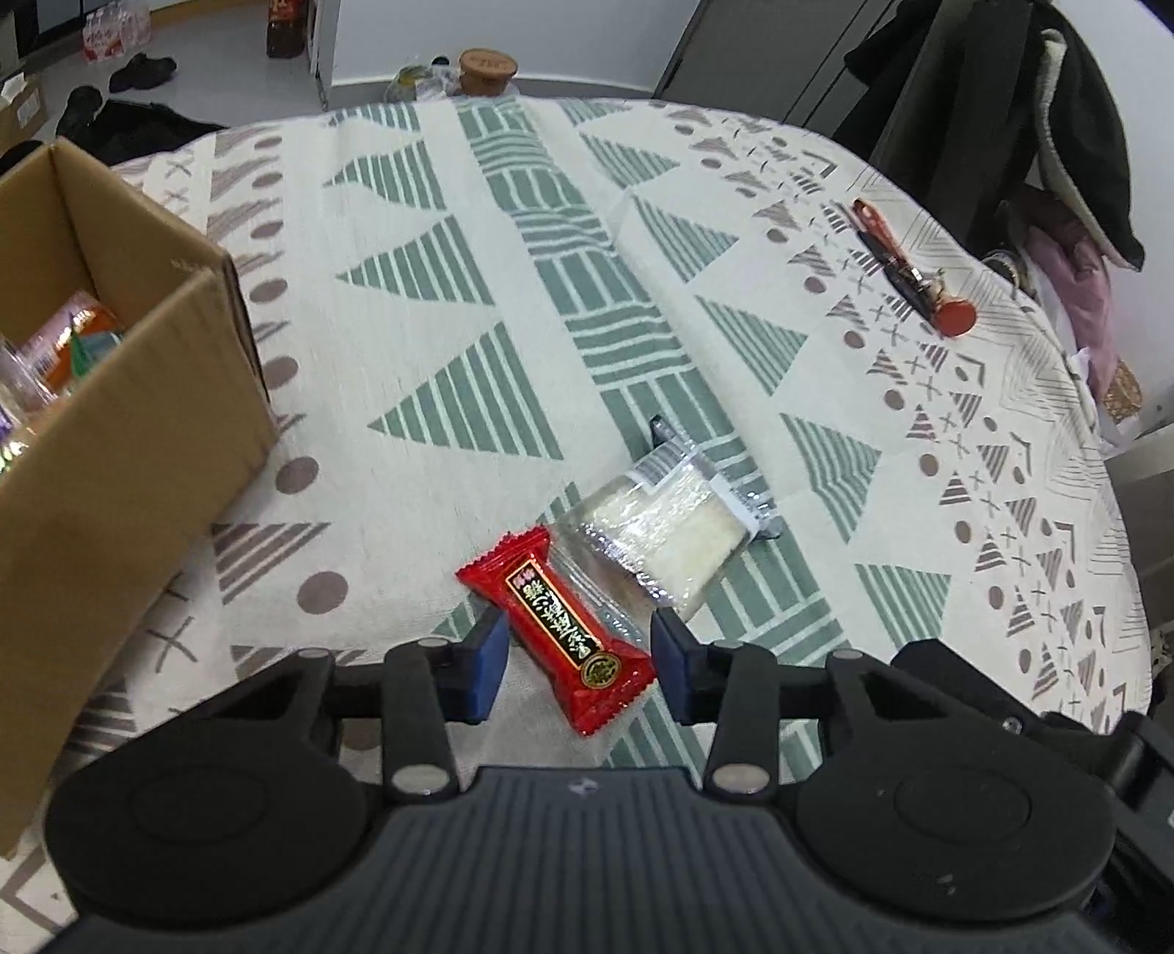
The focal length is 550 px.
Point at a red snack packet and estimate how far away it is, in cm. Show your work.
Pixel: (556, 621)
Endpoints: (496, 543), (624, 709)
Apparent size = √((624 - 496)² + (709 - 543)²) = 210 px
Physical size ≈ 7.1 cm
Depth = focal length · physical size / apparent size = 550 · 7.1 / 210 = 18.6 cm
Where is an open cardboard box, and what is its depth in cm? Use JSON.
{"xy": [133, 441], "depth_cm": 9.4}
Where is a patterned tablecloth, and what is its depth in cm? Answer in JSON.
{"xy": [470, 309], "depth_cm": 23.9}
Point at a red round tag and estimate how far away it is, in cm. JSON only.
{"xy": [955, 318], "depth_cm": 36.7}
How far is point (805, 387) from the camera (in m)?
0.276
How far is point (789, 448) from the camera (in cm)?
25.0
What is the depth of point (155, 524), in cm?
11.2
